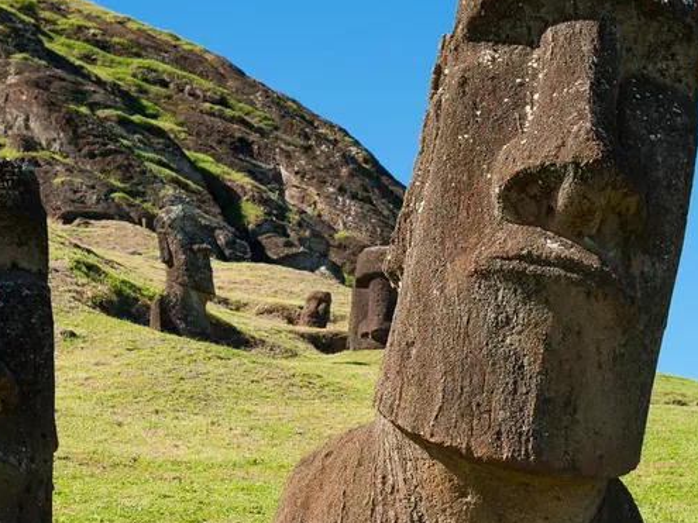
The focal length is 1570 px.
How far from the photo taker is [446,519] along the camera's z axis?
8836 millimetres

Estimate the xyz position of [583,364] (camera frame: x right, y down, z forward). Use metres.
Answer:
(1.27, 0.56, 8.58)

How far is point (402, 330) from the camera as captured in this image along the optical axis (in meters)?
8.99

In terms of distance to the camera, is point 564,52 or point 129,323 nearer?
point 564,52

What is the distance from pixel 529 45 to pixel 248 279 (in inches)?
1807

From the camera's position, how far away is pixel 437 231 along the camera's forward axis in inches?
350

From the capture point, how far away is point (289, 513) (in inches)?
388

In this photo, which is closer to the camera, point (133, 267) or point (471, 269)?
point (471, 269)

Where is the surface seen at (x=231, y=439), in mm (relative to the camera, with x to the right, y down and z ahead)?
(-1754, 2664, 23464)

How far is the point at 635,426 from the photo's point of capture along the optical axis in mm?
8858

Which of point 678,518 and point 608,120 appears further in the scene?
point 678,518

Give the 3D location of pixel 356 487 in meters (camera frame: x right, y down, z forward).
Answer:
(0.04, 1.33, 9.24)

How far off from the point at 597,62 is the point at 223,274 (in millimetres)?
47138

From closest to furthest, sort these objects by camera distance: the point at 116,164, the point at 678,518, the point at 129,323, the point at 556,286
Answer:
1. the point at 556,286
2. the point at 678,518
3. the point at 129,323
4. the point at 116,164

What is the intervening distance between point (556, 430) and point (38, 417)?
593 cm

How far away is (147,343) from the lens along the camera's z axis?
1219 inches

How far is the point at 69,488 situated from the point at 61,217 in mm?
42935

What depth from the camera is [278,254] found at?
73.1 metres

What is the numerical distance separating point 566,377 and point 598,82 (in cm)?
163

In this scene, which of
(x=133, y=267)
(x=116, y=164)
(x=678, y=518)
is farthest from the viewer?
(x=116, y=164)

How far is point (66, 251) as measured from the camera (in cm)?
4052

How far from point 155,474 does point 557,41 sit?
12814 mm

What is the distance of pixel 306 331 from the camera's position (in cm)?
4141
